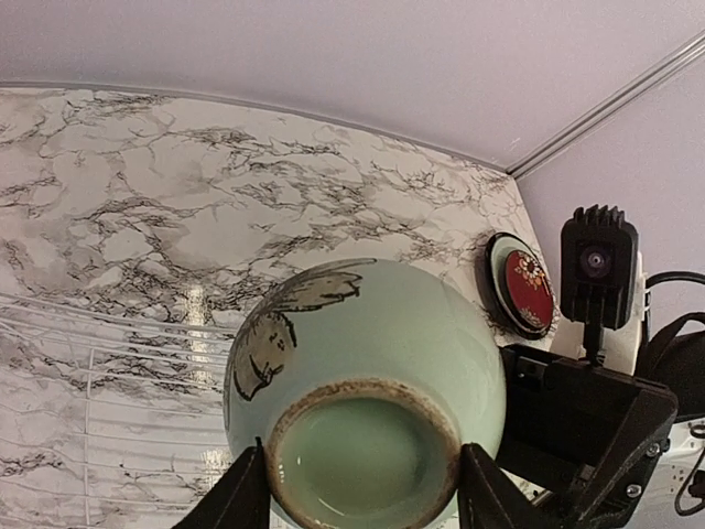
| the dark red patterned plate at (520,284) camera range | 26.0 inches |
| depth to the small green bowl at (369,376) | 3.7 inches |
| point (394,507) depth | 3.6 inches |
| more distant: point (198,135) or point (649,272) | point (649,272) |
